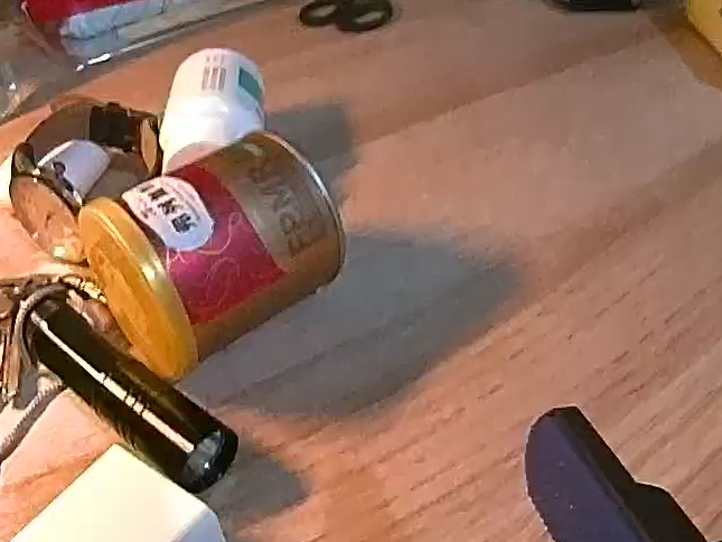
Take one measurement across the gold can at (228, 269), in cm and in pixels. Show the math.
True size ≈ 4.9 cm
Edges: (178, 170), (257, 325)
Size in pixels = √((257 - 178)² + (325 - 170)²) = 174 px
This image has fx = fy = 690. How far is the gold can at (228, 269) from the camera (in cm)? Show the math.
Depth = focal length · true size / size in pixels = 690 · 4.9 / 174 = 19.4 cm
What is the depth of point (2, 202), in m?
0.282
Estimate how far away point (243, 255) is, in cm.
18.6
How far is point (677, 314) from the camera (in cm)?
19.7
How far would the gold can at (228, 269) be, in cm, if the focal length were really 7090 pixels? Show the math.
Depth = focal length · true size / size in pixels = 7090 · 4.9 / 174 = 199.7 cm
